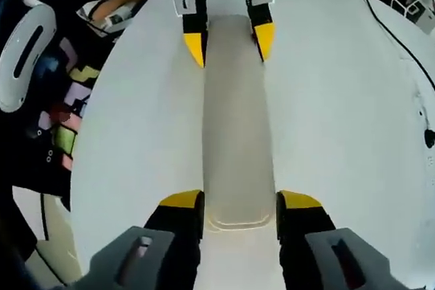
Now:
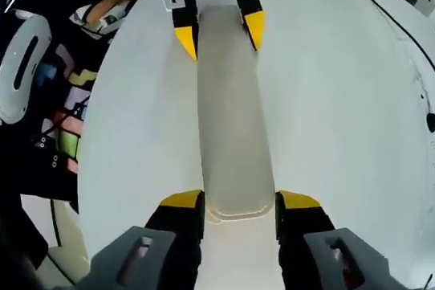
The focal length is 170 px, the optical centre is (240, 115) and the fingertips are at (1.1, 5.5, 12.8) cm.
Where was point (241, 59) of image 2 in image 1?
[249, 68]
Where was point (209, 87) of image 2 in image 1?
[218, 94]
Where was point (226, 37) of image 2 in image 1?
[235, 46]
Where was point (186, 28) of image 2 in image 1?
[195, 34]
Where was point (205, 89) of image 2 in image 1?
[213, 96]
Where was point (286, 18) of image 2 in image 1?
[294, 31]
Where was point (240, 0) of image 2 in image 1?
[251, 10]
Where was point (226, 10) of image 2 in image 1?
[236, 19]
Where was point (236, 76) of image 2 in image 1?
[246, 85]
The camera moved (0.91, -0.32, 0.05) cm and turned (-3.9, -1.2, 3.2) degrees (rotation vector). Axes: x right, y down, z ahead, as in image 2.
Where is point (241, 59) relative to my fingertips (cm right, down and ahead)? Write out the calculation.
In image 1: (249, 68)
Lens distortion: small
Corrected for the turn = (249, 68) rotated by (3.9, 1.2, -3.2) degrees = (250, 55)
Disparity in x = 250 - 241 = 9 px, too small to triangulate
Estimated depth ~ 15.8 cm
Right of the camera ~ 0.1 cm
Down from the camera ~ -5.5 cm
From the fingertips = (right, down, depth) - fingertips = (0.1, -5.5, 15.8) - (1.1, 5.5, 12.8) = (-1.0, -11.0, 3.0) cm
If I closed now, would that point be between the fingertips? no
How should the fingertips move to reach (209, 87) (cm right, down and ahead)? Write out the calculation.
In image 1: (218, 94)
Lens distortion: small
Corrected for the turn = (218, 94) rotated by (3.9, 1.2, -3.2) degrees = (220, 83)
Disparity in x = 220 - 209 = 11 px
Pixels from centre = 220 - 240 = -20 px
Depth = (focal length * move right - pixels from centre * move ahead) / disparity = (170 * 0.91 - (-20) * 0.05) / 11 = (154.7 - (-1)) / 11 = 155.7 / 11 = 14.2 cm
Right of the camera = (x - centre x) * depth / focal length = (209 - 240) * 14.2 / 170 = -2.6 cm
Down from the camera = (y - centre y) * depth / focal length = (87 - 115) * 14.2 / 170 = -2.3 cm
From the fingertips = (right, down, depth) - fingertips = (-2.6, -2.3, 14.2) - (1.1, 5.5, 12.8) = (-3.7, -7.8, 1.4) cm
If I closed now, would that point be between the fingertips? no
